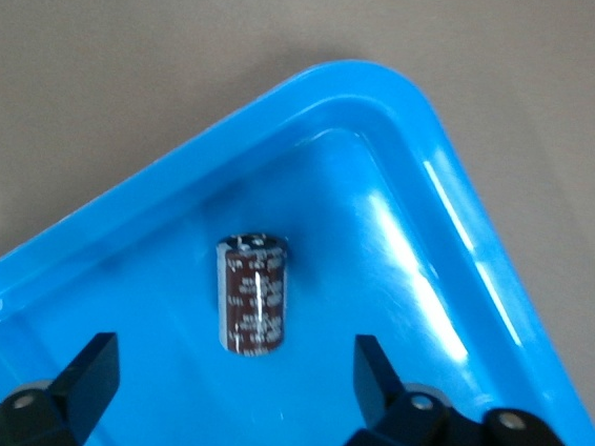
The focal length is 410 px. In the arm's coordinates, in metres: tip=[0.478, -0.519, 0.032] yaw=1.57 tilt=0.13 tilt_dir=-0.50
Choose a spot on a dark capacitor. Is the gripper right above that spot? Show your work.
Dark capacitor: pixel (254, 292)
Spot straight below the gripper: (238, 347)
Error right in the picture ≈ 0.008 m
Error up in the picture ≈ 0.025 m
Picture right, in the arm's axes = (cos(yaw), sin(yaw)) = (cos(1.57), sin(1.57)) = (0.001, 1.000)
Picture up, in the arm's axes = (-sin(yaw), cos(yaw)) = (-1.000, 0.001)
Move = error right × picture right + error up × picture up = 0.008 × (0.001, 1.000) + 0.025 × (-1.000, 0.001) = (-0.025, 0.008) m
New position = tip + move = (0.478, -0.519) + (-0.025, 0.008) = (0.453, -0.511) m
Distance to move = √((-0.025)² + 0.008²) = 0.026 m
Lined up (within 0.02 m)? 0.026 ≥ 0.02, so no
